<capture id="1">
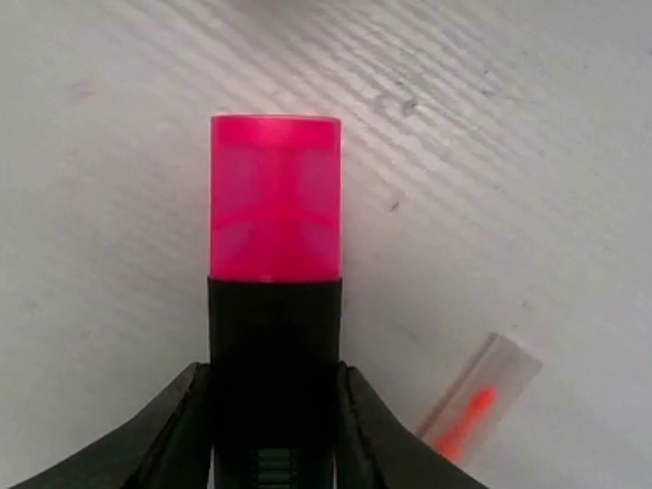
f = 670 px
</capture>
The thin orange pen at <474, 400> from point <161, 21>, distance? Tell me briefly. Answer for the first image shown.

Roughly 12 cm in a straight line.

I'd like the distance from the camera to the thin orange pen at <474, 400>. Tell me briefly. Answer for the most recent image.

I'd estimate 16 cm.

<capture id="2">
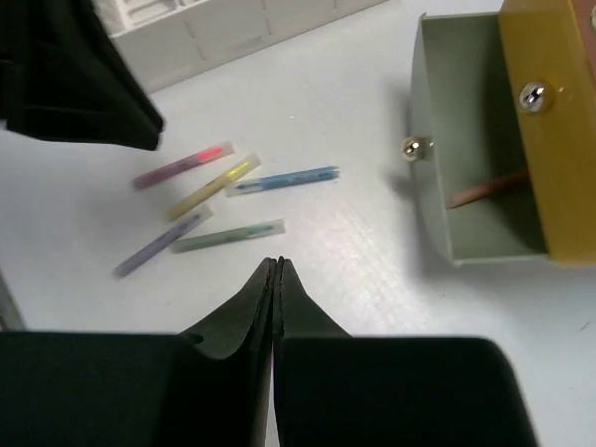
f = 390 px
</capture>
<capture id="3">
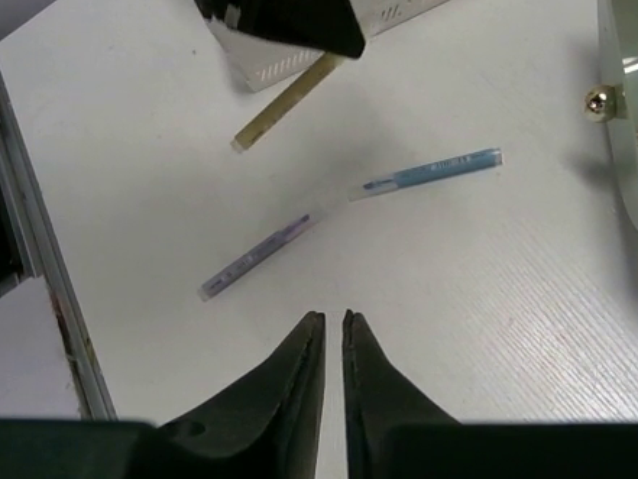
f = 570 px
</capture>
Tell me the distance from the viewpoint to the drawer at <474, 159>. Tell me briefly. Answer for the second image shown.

38 cm, roughly.

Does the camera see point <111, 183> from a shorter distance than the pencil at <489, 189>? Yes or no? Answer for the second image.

no

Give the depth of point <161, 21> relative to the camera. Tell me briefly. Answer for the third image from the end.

It's about 15 cm away.

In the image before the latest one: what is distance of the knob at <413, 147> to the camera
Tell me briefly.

Somewhere near 34 cm.

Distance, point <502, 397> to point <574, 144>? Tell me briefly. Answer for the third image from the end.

It comes to 6 cm.

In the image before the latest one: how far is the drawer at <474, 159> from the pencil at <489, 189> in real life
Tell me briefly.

I'd say 5 cm.

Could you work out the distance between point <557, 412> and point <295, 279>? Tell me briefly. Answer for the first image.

Somewhere around 8 cm.

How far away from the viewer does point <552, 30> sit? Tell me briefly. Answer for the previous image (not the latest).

Estimated at 26 cm.

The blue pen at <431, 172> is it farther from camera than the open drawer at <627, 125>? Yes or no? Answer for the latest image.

yes

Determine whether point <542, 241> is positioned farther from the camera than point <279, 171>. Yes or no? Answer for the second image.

no

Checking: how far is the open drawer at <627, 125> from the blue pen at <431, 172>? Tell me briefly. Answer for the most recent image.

My estimate is 15 cm.

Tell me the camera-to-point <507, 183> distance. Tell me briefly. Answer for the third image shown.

Its depth is about 41 cm.

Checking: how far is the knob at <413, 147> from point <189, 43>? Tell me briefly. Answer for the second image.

Best guess: 26 cm.

